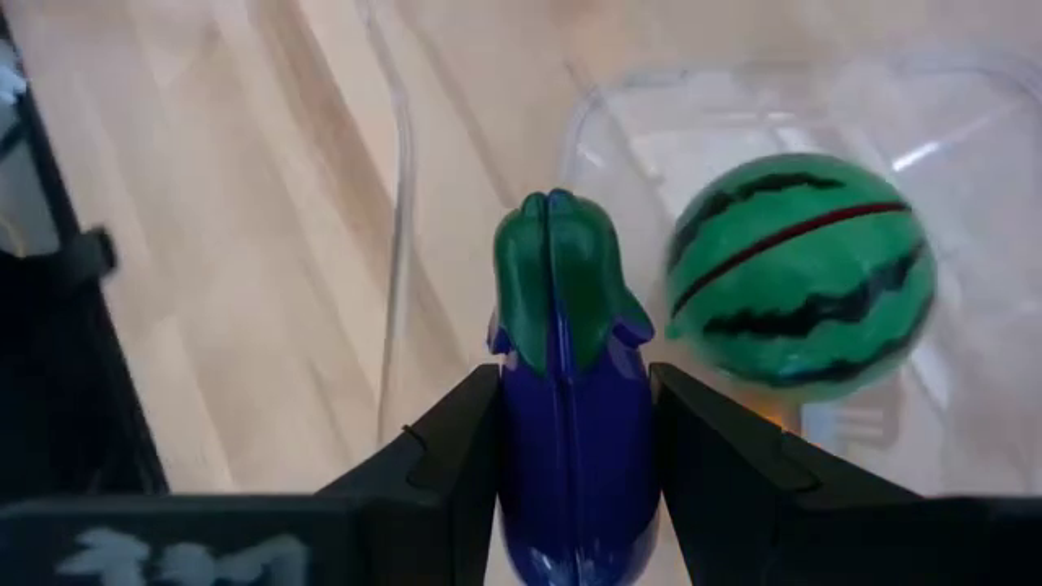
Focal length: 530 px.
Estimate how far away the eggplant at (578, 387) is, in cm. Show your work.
True size ≈ 2.4 cm
Opposite edges: (502, 390), (648, 385)
Size in the image = sqrt((648 - 502)^2 + (390 - 385)^2) = 146 px
Depth = focal length * true size / size in the image = 530 * 2.4 / 146 = 8.7 cm
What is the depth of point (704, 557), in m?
0.08
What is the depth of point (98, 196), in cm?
28.2
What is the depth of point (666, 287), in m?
0.13
